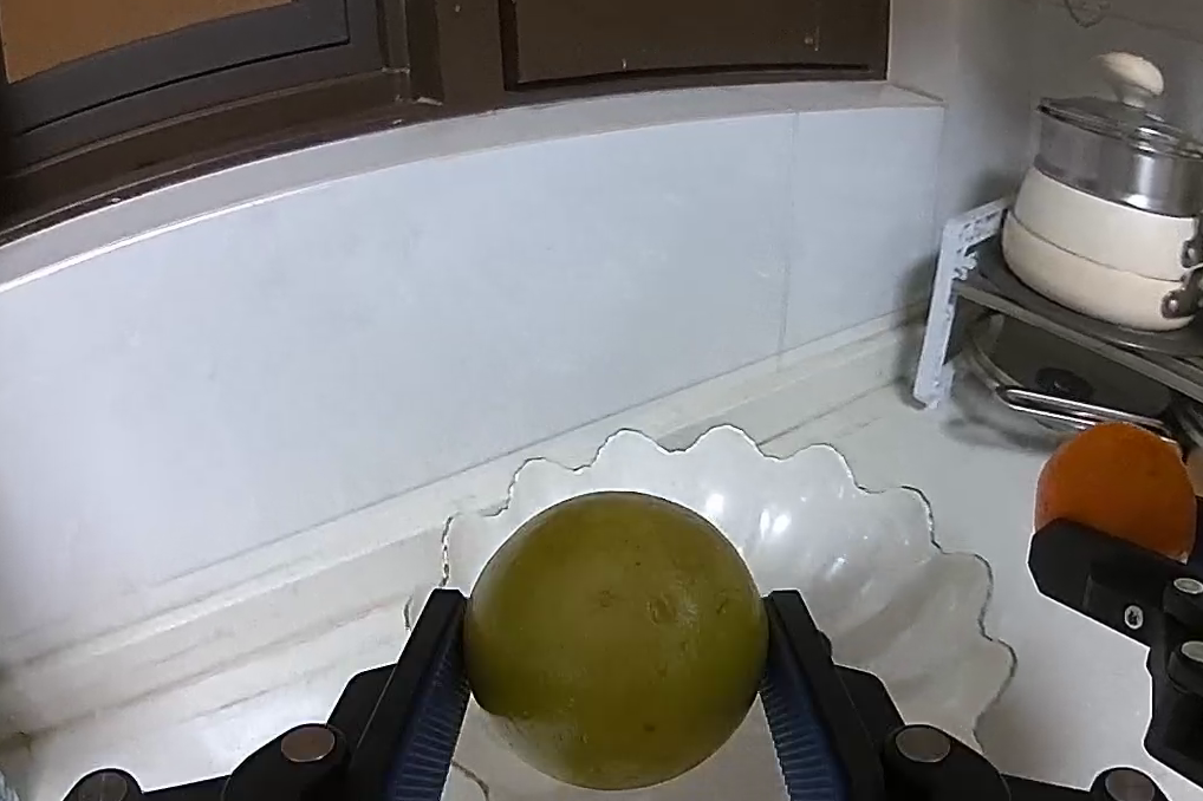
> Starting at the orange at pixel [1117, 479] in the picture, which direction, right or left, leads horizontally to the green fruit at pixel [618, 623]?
Left
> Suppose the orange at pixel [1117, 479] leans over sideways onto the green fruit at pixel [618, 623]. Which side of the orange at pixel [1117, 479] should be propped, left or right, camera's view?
Left
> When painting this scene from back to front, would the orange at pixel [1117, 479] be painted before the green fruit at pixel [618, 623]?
Yes
